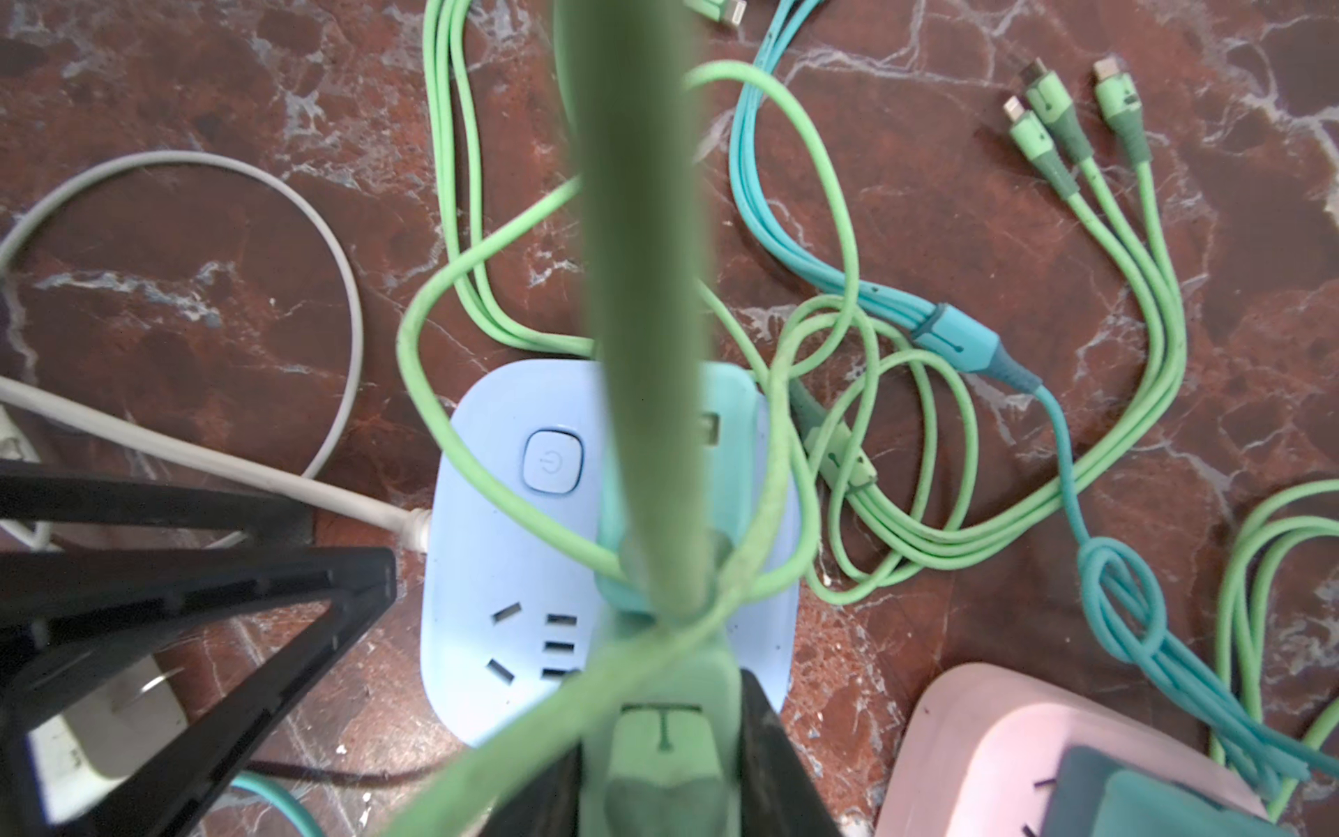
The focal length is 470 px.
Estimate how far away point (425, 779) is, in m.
0.147
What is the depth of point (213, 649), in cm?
14.5
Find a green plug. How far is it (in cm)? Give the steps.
Pixel: (1118, 97)
Edges: (1103, 59), (1141, 162)
Apparent size = sqrt((1141 - 1103)^2 + (162 - 59)^2) = 110 px
True size: about 3.9 cm
Distance from the camera = focal length * true size / apparent size = 470 * 3.9 / 110 = 16.7 cm
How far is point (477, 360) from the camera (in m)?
0.155
